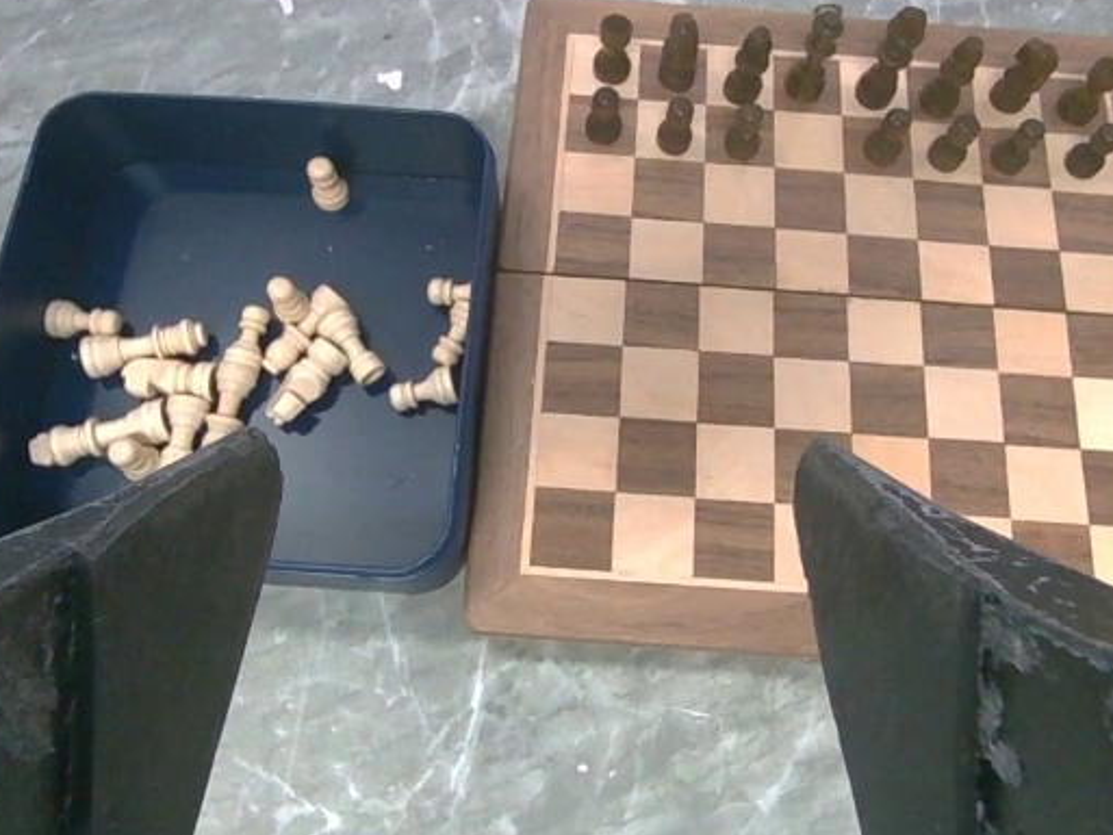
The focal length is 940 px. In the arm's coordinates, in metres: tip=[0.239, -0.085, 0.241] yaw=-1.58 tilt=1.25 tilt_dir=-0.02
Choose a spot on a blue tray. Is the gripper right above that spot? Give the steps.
Blue tray: at (170, 213)
Spot straight below the gripper: (537, 588)
Offset right in the image ≈ -0.171 m
Offset up in the image ≈ 0.163 m
Image right, in the arm's axes = (cos(yaw), sin(yaw)) = (cos(-1.58), sin(-1.58)) = (-0.009, -1.000)
Image up, in the arm's axes = (-sin(yaw), cos(yaw)) = (1.000, -0.009)
Move = offset right × image right + offset up × image up = -0.171 × (-0.009, -1.000) + 0.163 × (1.000, -0.009) = (0.165, 0.170) m
Goal = tip + move = (0.239, -0.085) + (0.165, 0.170) = (0.404, 0.085) m
Length of the move = √(0.165² + 0.170²) = 0.237 m
Lined up (within 0.02 m)? 0.237 ≥ 0.02, so no
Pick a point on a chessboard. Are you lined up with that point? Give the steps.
Chessboard: at (801, 265)
Spot straight below the gripper: (537, 588)
Offset right in the image ≈ 0.108 m
Offset up in the image ≈ 0.134 m
Image right, in the arm's axes = (cos(yaw), sin(yaw)) = (cos(-1.58), sin(-1.58)) = (-0.009, -1.000)
Image up, in the arm's axes = (-sin(yaw), cos(yaw)) = (1.000, -0.009)
Move = offset right × image right + offset up × image up = 0.108 × (-0.009, -1.000) + 0.134 × (1.000, -0.009) = (0.133, -0.109) m
Goal = tip + move = (0.239, -0.085) + (0.133, -0.109) = (0.372, -0.194) m
Length of the move = √(0.133² + (-0.109)²) = 0.172 m
Lined up (within 0.02 m)? 0.172 ≥ 0.02, so no
